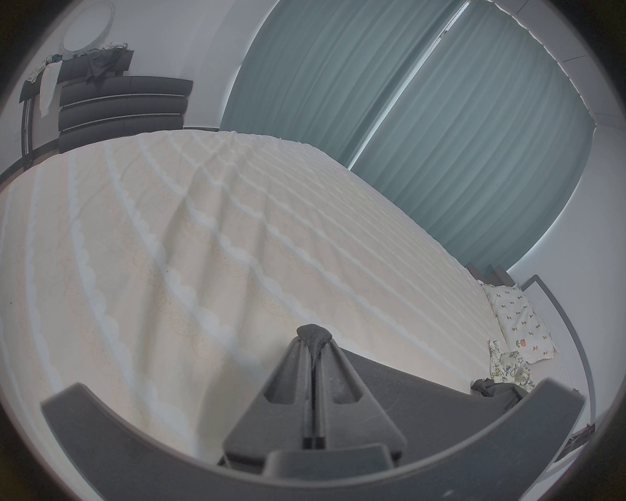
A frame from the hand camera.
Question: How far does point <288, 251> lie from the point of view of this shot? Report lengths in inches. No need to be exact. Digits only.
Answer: 9

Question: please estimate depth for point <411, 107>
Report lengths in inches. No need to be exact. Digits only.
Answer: 35

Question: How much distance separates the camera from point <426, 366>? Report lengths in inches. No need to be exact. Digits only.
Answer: 8

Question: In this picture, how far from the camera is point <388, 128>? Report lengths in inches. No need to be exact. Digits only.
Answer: 41

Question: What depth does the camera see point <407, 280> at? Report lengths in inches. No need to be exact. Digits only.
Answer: 14

